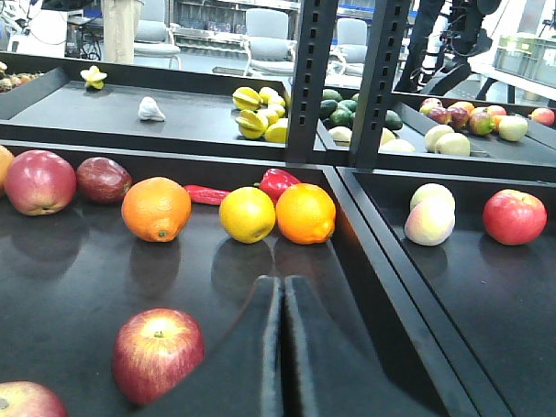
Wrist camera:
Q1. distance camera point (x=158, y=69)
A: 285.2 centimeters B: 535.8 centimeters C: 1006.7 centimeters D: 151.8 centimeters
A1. D: 151.8 centimeters

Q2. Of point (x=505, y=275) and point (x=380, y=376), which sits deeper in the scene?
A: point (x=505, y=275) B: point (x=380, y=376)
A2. A: point (x=505, y=275)

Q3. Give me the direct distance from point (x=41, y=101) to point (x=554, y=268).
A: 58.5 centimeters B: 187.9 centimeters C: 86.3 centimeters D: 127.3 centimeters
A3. D: 127.3 centimeters

